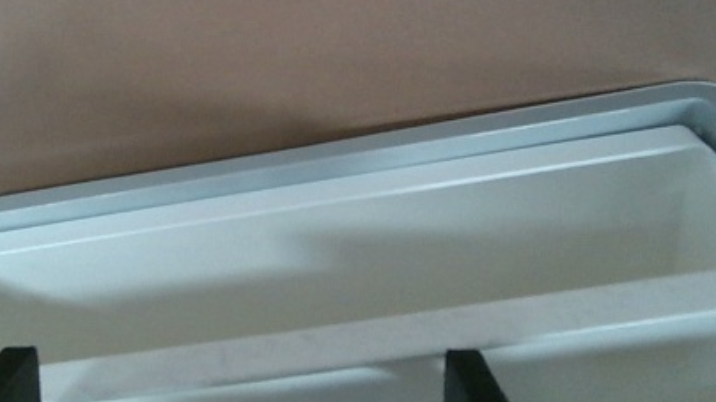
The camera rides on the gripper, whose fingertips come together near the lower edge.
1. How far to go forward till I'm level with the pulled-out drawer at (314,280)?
The pulled-out drawer at (314,280): 6.2cm.
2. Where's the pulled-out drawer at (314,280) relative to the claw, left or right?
Looks like right.
